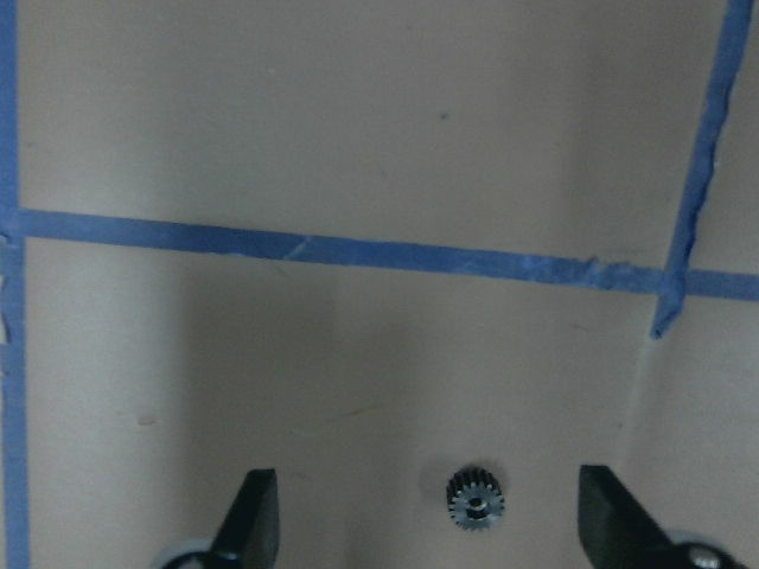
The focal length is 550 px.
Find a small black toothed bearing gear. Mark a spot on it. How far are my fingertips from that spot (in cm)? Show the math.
Where the fingertips would meet: at (425, 483), depth ≈ 16.0 cm
Small black toothed bearing gear: at (476, 497), depth ≈ 21.2 cm
Ahead = object depth − fingertip depth = 21.2 − 16.0 = 5.2 cm
Right of the fingertips ≈ 2.4 cm
Down from the fingertips ≈ 2.4 cm
Distance = √(ahead² + right² + down²) = √(5.2² + 2.4² + 2.4²) = 6.2 cm
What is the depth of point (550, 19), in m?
0.184
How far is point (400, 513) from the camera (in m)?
0.223
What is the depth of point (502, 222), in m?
0.198
